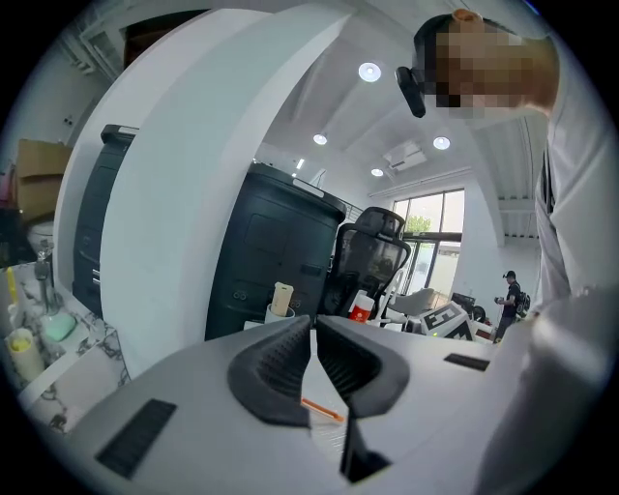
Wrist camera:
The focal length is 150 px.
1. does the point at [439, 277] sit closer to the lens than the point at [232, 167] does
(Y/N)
N
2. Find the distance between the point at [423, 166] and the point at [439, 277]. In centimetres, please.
400.8
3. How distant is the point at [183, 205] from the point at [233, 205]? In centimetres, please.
24.4
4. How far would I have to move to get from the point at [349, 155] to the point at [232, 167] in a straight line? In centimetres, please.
658.0
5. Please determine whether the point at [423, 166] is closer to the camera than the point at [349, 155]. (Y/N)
Y
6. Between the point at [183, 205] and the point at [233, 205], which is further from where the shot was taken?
point at [233, 205]
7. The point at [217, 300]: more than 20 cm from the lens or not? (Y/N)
Y
